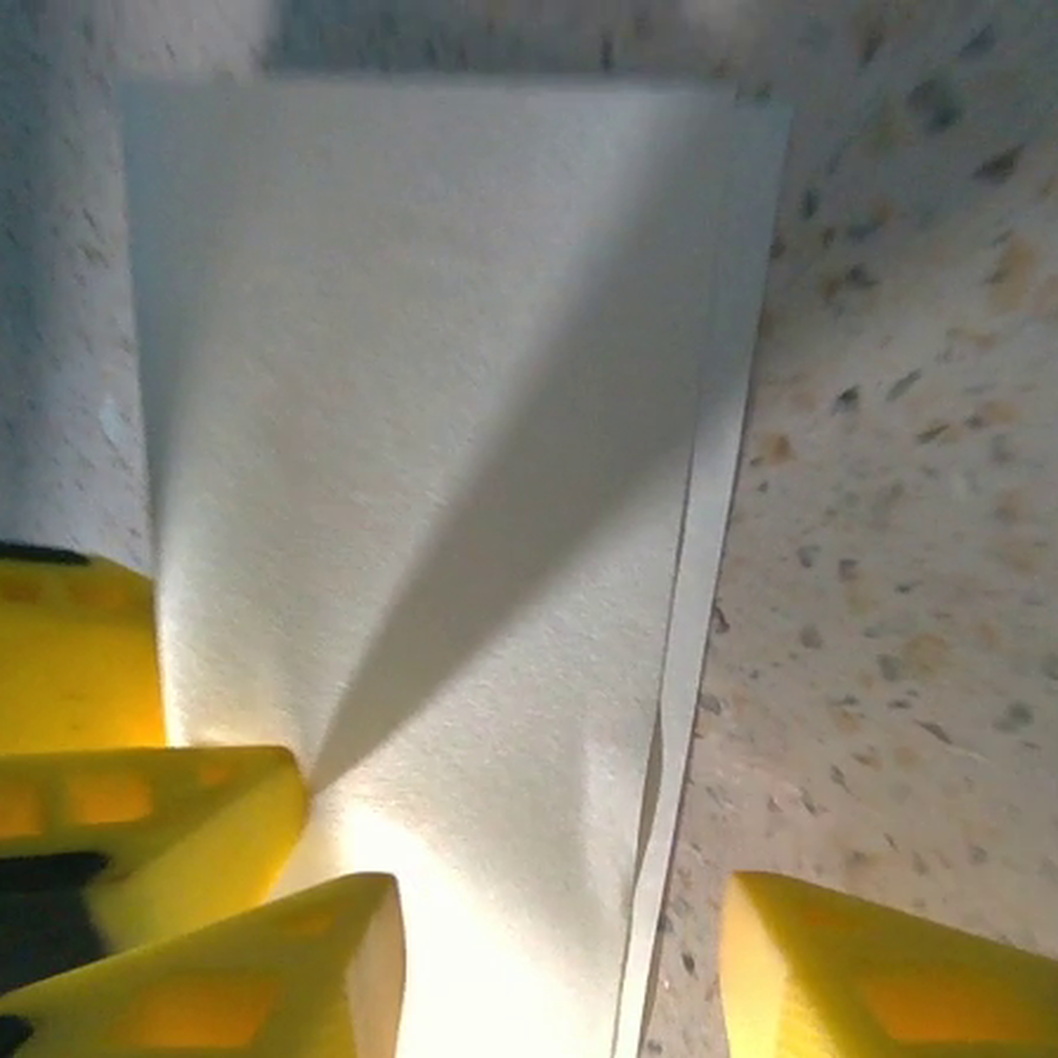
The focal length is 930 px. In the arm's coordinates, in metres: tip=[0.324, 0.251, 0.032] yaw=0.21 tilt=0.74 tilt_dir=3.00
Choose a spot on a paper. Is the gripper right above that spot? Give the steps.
Paper: at (426, 402)
Spot straight below the gripper: (688, 830)
Error right in the image: about -0.036 m
Error up in the image: about 0.050 m
Image right, in the arm's axes = (cos(yaw), sin(yaw)) = (cos(0.21), sin(0.21)) = (0.978, 0.208)
Image up, in the arm's axes = (-sin(yaw), cos(yaw)) = (-0.208, 0.978)
Move = error right * image right + error up * image up = -0.036 * (0.978, 0.208) + 0.050 * (-0.208, 0.978) = (-0.046, 0.041) m
Target = tip + move = (0.324, 0.251) + (-0.046, 0.041) = (0.278, 0.292) m
Distance to move = sqrt((-0.046)^2 + 0.041^2) = 0.062 m
Lined up (within 0.02 m)? 0.062 >= 0.02, so no
